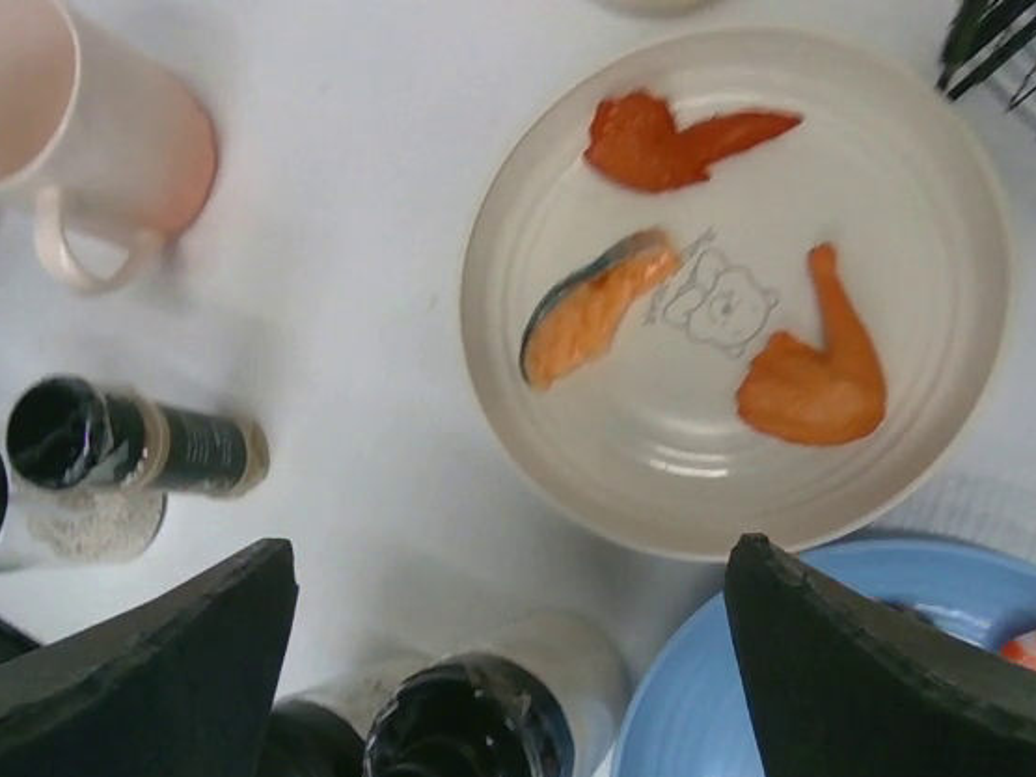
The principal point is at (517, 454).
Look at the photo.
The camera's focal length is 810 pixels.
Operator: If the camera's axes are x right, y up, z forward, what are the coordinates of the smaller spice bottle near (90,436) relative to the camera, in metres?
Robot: [-0.146, 0.006, 0.273]
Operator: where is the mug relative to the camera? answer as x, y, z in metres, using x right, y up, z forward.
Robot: [-0.175, 0.126, 0.309]
